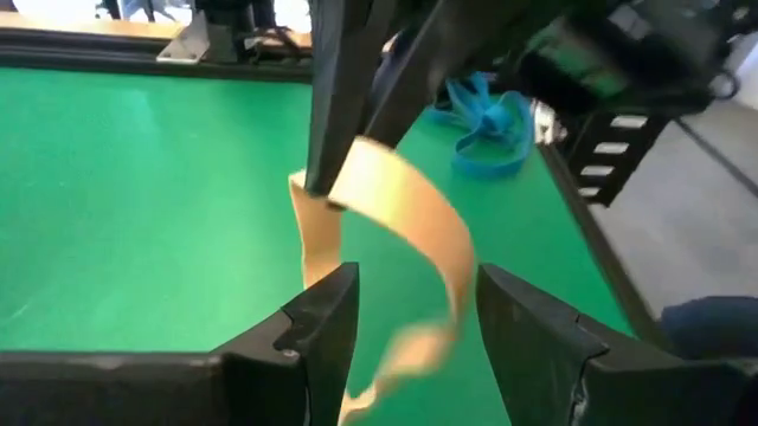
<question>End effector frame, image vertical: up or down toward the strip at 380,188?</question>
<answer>Aiming the end effector at the strip at 380,188 requires, in the camera image, a move up.</answer>
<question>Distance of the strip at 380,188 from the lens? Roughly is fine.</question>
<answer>Judging by eye, the strip at 380,188 is 87 millimetres from the camera.</answer>
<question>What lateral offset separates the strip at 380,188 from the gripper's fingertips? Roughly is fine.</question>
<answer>Laterally, the strip at 380,188 lies away from the gripper tips by 10 millimetres to the left.</answer>
